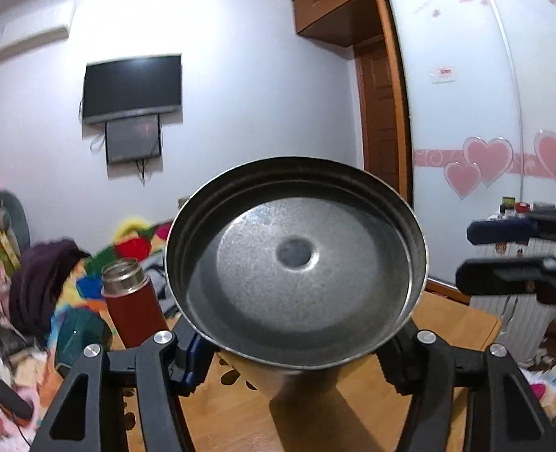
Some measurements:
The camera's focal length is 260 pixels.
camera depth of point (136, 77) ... 1.41m
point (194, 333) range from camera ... 0.08m
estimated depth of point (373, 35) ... 1.92m
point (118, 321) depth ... 0.22m
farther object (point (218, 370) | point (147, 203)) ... point (147, 203)
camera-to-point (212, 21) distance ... 1.60m
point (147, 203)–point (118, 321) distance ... 1.68m
